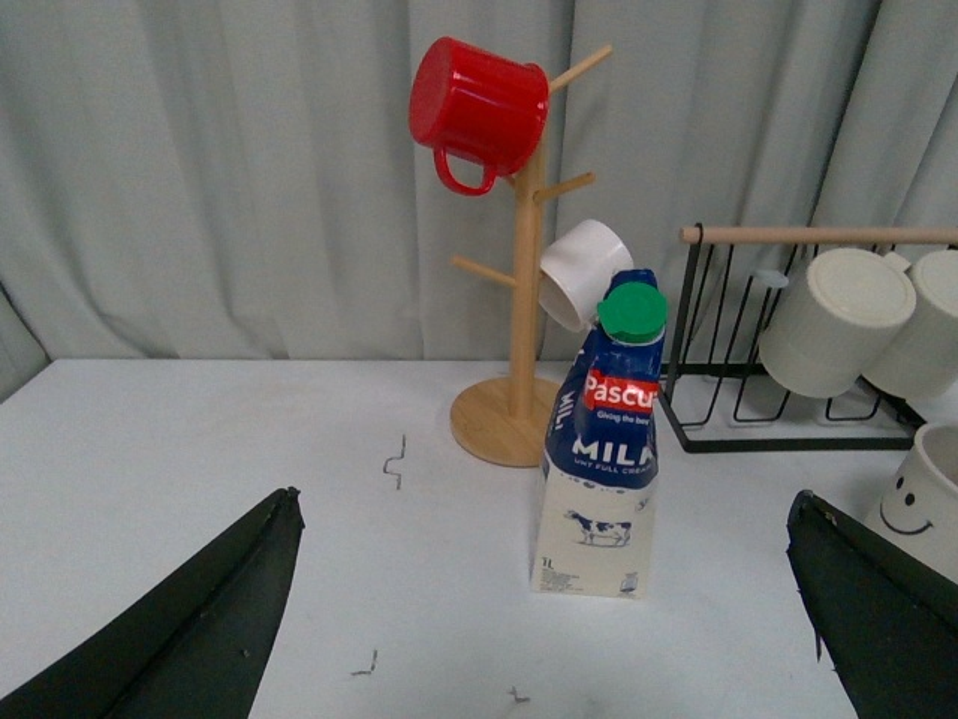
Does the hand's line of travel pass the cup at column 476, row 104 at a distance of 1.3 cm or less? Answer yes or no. no
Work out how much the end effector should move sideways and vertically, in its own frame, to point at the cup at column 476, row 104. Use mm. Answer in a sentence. The in-plane displacement from the gripper axis to the cup at column 476, row 104 amounts to 10 mm to the left and 28 mm up.
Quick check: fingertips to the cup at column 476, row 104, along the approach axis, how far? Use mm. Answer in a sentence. The cup at column 476, row 104 lies ahead of the gripper tips, along the gripper axis, by 314 mm.
